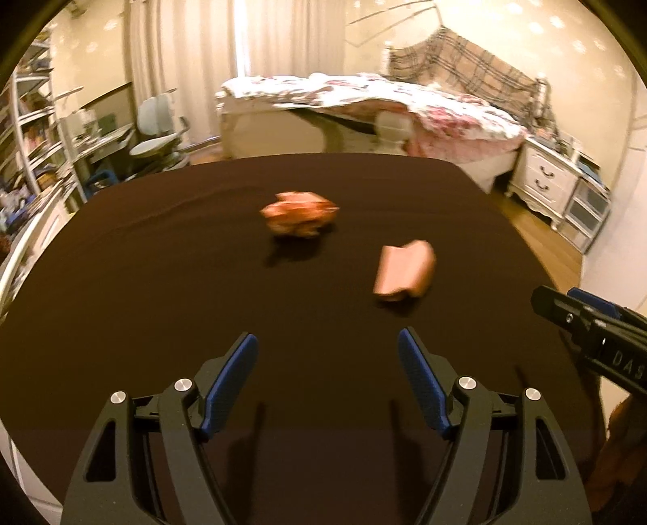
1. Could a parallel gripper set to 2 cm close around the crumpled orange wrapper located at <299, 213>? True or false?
false
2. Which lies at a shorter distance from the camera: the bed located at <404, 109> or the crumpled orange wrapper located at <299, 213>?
the crumpled orange wrapper
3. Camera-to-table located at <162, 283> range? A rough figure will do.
around 19 cm
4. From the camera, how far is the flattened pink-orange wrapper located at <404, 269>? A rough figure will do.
around 17 cm
